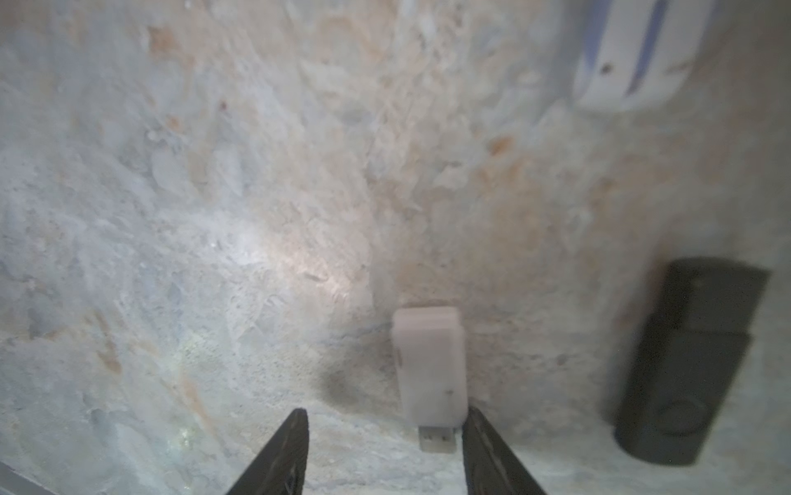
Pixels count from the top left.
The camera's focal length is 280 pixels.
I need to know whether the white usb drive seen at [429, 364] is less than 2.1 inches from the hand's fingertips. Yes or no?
yes
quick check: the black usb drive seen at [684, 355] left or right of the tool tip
Right!
